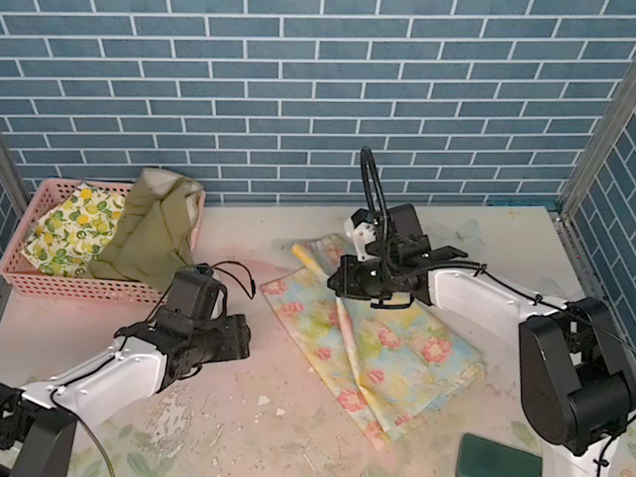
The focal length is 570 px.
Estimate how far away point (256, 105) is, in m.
1.08
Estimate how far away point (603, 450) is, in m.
0.58
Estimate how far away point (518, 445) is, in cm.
90.1
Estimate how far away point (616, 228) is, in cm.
111.7
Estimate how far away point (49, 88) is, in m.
1.05
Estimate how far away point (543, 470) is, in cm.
62.2
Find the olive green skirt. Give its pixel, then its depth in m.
(153, 240), 1.075 m
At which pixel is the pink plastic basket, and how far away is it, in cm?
(109, 240), 114.7 cm
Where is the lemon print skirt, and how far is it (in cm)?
(59, 231), 114.7 cm
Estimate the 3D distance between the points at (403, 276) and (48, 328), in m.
0.67
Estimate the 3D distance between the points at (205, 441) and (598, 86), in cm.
95.3
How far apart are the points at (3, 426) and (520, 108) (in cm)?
102.7
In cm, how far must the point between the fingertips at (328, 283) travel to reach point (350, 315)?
7.0
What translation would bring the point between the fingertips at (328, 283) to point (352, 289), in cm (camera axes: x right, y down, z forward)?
2.7, 0.5, -10.2
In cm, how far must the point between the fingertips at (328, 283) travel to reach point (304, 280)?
11.4
